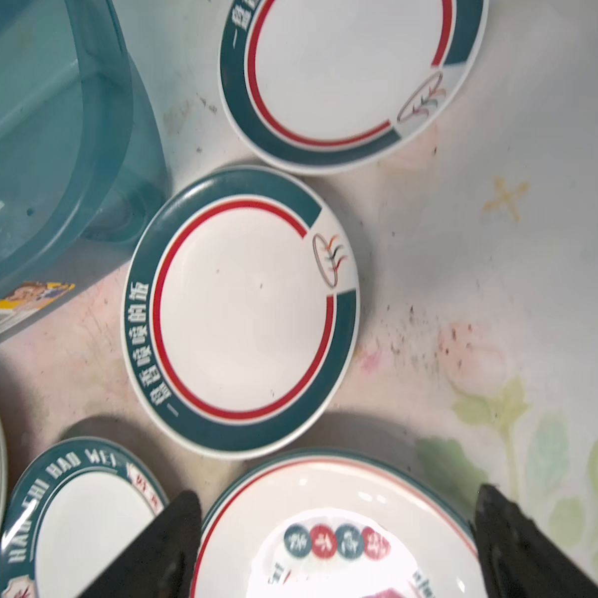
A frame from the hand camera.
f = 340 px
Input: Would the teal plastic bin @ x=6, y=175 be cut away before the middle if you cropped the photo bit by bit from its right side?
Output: no
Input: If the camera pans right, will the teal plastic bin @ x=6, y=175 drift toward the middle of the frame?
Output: no
